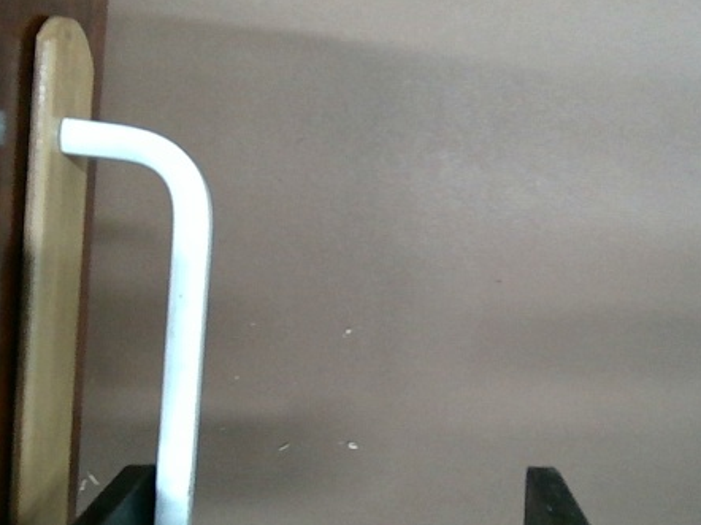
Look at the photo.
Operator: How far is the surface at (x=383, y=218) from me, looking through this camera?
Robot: 28.8 cm.
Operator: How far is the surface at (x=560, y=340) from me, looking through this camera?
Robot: 29.8 cm.
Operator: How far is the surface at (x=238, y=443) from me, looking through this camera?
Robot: 28.8 cm.
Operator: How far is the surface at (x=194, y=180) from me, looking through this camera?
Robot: 13.0 cm.
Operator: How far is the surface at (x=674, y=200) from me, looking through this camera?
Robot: 29.9 cm.
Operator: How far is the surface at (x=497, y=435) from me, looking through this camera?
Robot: 29.7 cm.
